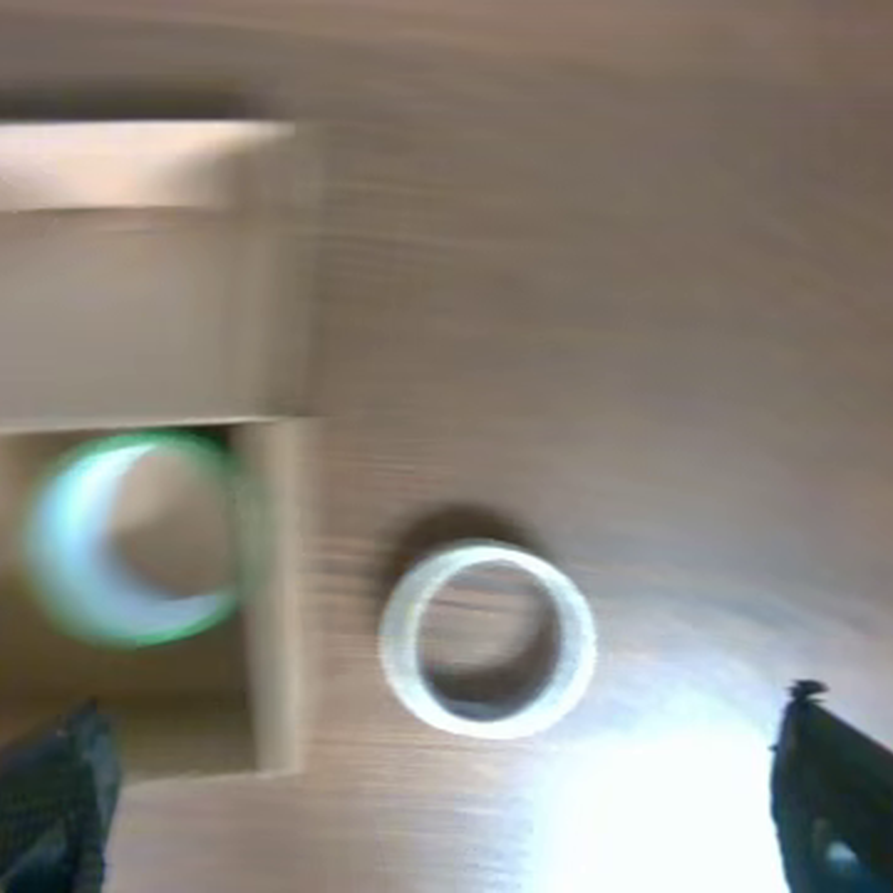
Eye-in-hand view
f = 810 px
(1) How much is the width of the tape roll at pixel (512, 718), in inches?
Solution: approx. 4.2 in
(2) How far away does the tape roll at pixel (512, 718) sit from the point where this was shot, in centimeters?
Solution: approx. 39.7 cm
